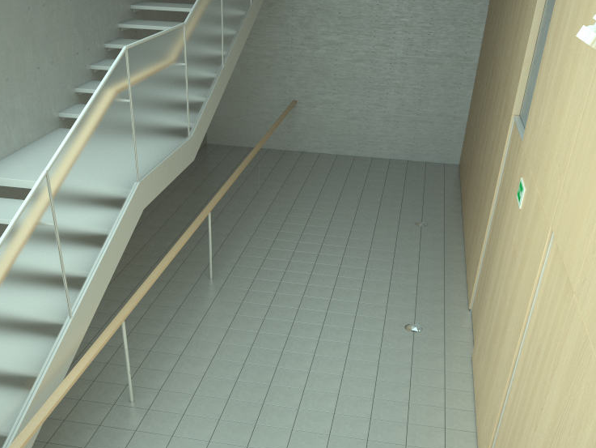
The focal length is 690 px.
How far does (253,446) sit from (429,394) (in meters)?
1.83

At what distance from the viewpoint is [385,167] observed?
42.9ft

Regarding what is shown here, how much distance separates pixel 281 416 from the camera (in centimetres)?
582

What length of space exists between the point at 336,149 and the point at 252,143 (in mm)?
1567

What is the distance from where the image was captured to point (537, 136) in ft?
18.3

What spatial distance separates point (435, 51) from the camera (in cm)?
1294

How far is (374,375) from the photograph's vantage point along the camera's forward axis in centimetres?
654

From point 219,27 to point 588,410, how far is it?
22.0ft

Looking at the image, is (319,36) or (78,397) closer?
(78,397)

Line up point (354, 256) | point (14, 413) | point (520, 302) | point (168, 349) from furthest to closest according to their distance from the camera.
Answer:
point (354, 256)
point (168, 349)
point (520, 302)
point (14, 413)

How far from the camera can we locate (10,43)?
716 cm

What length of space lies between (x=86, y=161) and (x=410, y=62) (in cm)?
878

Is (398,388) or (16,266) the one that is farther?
(398,388)

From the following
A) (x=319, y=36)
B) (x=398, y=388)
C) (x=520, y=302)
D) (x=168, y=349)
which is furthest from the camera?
(x=319, y=36)

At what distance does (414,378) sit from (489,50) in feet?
19.8

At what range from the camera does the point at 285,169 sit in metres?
12.7

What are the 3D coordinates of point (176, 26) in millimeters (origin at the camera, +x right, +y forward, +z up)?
(-1117, 7096, 1707)

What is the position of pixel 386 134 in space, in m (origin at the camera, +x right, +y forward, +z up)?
(1.58, 13.48, 1.48)

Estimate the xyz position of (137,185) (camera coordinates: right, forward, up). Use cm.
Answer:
(-137, 621, 31)

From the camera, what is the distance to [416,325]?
7.56 m

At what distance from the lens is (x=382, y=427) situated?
5.75 m

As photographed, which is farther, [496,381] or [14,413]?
[496,381]

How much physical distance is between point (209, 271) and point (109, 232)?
2834mm
